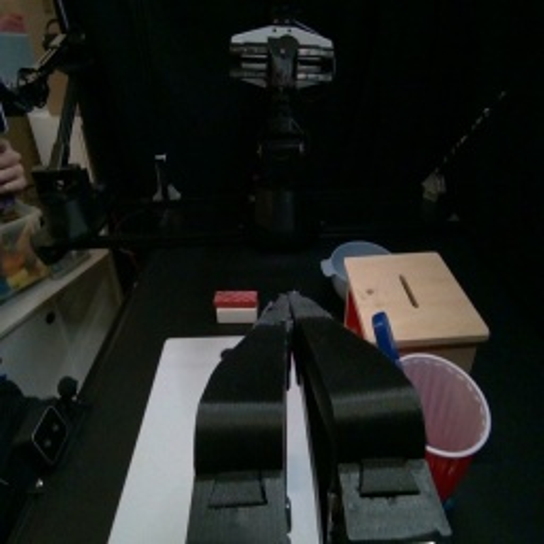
- Does the surface at 462,481 appear deeper in the image than the surface at 296,398? (yes/no)
- no
- i need the depth for the surface at 188,440
Report lengths in m.
- 0.427 m
